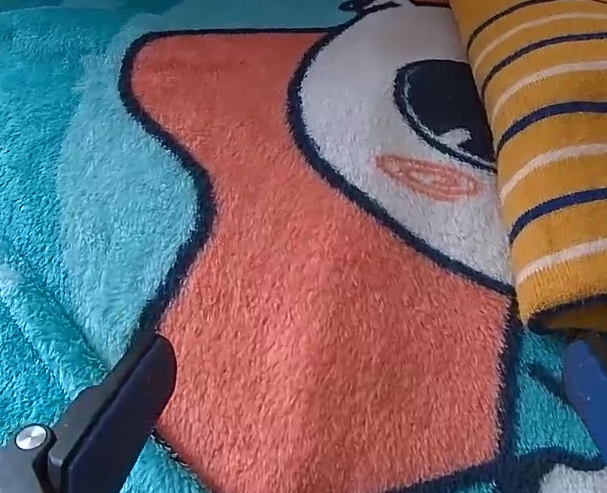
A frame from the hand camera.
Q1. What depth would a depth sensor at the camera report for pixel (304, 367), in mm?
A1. 156 mm

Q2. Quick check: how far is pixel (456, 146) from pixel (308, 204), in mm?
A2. 82 mm

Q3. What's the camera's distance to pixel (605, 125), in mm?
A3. 162 mm

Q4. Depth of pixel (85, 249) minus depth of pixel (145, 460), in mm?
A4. 58 mm

